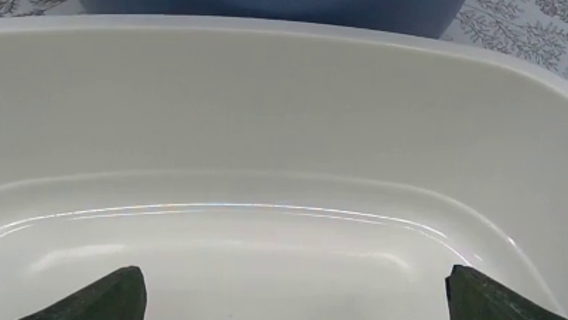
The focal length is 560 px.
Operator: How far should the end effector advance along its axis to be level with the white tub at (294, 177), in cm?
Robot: Roughly 8.1 cm ahead of the tips.
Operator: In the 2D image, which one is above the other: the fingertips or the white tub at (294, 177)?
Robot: In the 2D image, the white tub at (294, 177) is above the fingertips.
